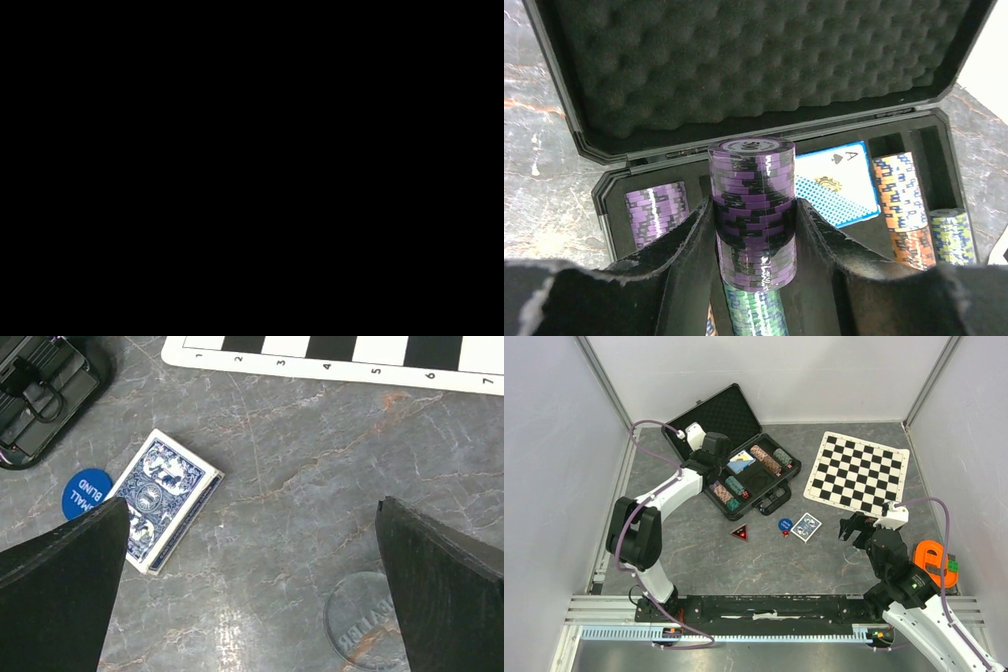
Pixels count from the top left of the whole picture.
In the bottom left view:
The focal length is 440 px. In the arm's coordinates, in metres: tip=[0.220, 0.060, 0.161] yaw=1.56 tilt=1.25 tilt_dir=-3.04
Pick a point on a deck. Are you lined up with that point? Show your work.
Deck: at (164, 500)
Going straight down, the gripper lands at: (326, 556)
Error right in the image ~ -0.112 m
Error up in the image ~ 0.041 m
Image right, in the arm's axes = (cos(yaw), sin(yaw)) = (cos(1.56), sin(1.56)) = (0.011, 1.000)
Image up, in the arm's axes = (-sin(yaw), cos(yaw)) = (-1.000, 0.011)
Move = error right * image right + error up * image up = -0.112 * (0.011, 1.000) + 0.041 * (-1.000, 0.011) = (-0.042, -0.112) m
Target = tip + move = (0.220, 0.060) + (-0.042, -0.112) = (0.178, -0.052) m
Length of the move = sqrt((-0.042)**2 + (-0.112)**2) = 0.120 m
Lined up (within 0.02 m)? 0.120 >= 0.02, so no
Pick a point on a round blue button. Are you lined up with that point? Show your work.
Round blue button: at (84, 492)
Going straight down, the gripper lands at: (326, 556)
Error right in the image ~ -0.197 m
Error up in the image ~ 0.057 m
Image right, in the arm's axes = (cos(yaw), sin(yaw)) = (cos(1.56), sin(1.56)) = (0.011, 1.000)
Image up, in the arm's axes = (-sin(yaw), cos(yaw)) = (-1.000, 0.011)
Move = error right * image right + error up * image up = -0.197 * (0.011, 1.000) + 0.057 * (-1.000, 0.011) = (-0.059, -0.196) m
Target = tip + move = (0.220, 0.060) + (-0.059, -0.196) = (0.161, -0.136) m
Length of the move = sqrt((-0.059)**2 + (-0.196)**2) = 0.205 m
Lined up (within 0.02 m)? 0.205 >= 0.02, so no
